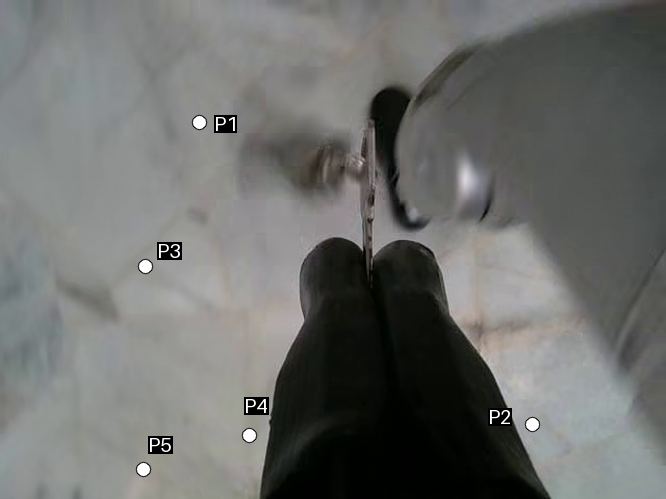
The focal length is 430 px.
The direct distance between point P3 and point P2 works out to 67 cm.
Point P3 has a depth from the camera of 67 cm.
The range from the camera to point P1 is 61 cm.
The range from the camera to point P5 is 79 cm.
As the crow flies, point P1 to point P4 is 52 cm.
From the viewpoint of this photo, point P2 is 68 cm away.
